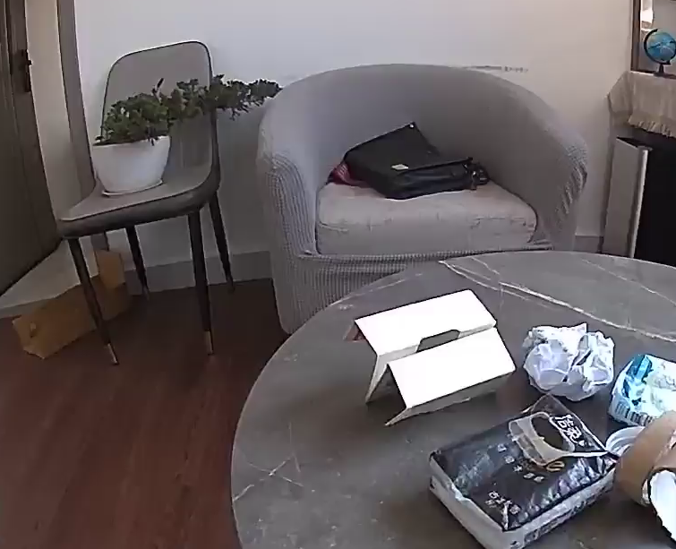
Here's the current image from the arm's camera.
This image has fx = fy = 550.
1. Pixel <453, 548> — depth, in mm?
Approx. 203 millimetres.
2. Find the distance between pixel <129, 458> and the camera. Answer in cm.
Approx. 107.6 centimetres.
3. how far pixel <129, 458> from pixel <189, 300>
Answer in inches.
Approx. 30.6 inches.
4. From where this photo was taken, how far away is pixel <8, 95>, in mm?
Approx. 2269 millimetres.
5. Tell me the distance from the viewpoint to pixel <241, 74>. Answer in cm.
Approx. 163.3 centimetres.
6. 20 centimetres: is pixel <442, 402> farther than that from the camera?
Yes.
